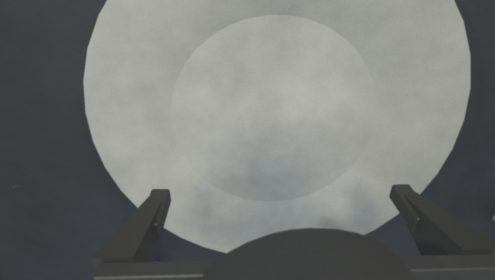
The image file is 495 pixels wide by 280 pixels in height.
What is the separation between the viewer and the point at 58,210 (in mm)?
267

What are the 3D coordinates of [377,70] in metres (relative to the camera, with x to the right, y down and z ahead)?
(0.084, -0.045, 0.199)

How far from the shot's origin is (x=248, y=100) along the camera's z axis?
0.211 meters

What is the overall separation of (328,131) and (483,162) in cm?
12.8

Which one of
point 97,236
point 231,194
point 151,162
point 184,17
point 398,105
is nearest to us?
point 184,17

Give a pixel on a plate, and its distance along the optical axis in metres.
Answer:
(274, 108), 0.214 metres

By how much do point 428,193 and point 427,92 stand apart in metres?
0.099

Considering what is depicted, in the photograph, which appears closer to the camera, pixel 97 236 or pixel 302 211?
pixel 302 211

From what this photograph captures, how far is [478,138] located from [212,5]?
0.699 feet

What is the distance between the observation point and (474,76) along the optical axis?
8.10 inches

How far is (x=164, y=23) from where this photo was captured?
181 millimetres

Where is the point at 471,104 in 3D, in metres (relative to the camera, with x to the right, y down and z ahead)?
(0.157, -0.025, 0.215)

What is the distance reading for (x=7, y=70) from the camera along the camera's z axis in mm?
207

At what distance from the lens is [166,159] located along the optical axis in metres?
0.231

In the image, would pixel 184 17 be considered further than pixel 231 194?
No

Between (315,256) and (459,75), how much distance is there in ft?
0.582

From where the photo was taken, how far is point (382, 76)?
200 mm

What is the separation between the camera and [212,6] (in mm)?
178
